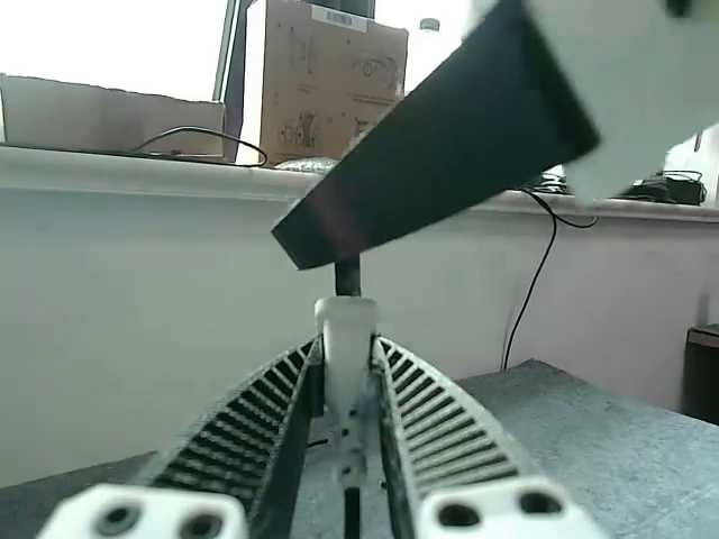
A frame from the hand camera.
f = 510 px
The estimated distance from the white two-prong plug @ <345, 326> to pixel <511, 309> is 0.653 metres.
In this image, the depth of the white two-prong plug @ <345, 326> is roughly 0.130 metres.
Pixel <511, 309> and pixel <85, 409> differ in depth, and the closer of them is pixel <85, 409>.
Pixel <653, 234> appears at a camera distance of 0.902 metres.
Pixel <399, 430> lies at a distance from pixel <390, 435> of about 0.003 metres.
